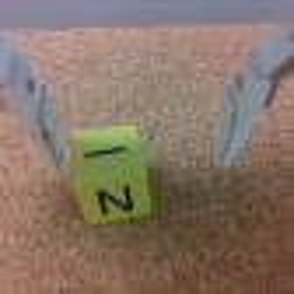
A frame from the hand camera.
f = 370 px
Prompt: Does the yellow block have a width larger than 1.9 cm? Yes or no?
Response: Yes.

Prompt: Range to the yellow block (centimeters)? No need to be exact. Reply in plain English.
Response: I'd estimate 17 cm.

